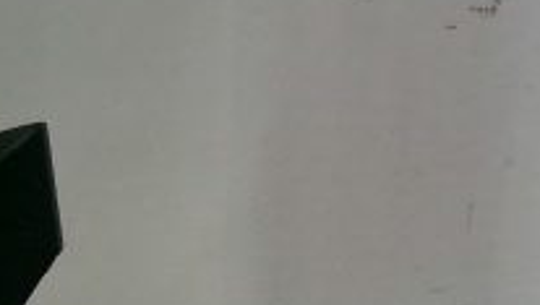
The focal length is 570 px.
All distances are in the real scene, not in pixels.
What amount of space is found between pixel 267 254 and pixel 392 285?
0.062 metres

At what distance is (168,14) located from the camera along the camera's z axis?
0.242 metres

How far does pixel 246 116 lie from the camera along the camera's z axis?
254 millimetres

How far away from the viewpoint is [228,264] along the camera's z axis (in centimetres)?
26.8

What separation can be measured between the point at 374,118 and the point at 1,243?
0.198m

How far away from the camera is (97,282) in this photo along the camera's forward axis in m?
0.267

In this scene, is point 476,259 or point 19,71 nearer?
point 19,71

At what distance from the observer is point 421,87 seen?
25.5cm

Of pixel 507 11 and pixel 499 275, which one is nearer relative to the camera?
pixel 507 11

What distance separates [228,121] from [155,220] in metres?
0.057

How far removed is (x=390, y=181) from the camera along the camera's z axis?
0.866ft

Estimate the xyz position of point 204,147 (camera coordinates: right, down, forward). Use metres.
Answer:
(-0.029, -0.003, 0.256)

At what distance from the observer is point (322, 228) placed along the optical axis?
0.267 meters

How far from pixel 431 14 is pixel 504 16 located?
0.111ft

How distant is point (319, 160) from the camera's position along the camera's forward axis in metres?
0.260

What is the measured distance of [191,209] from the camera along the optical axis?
262 millimetres

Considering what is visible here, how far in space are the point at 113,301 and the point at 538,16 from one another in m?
0.235

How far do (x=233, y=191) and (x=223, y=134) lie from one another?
0.088 ft

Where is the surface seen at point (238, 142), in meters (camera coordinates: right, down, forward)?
(-0.014, -0.005, 0.256)

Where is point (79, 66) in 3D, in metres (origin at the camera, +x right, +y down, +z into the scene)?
(-0.082, -0.038, 0.245)

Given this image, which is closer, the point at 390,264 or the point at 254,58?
the point at 254,58
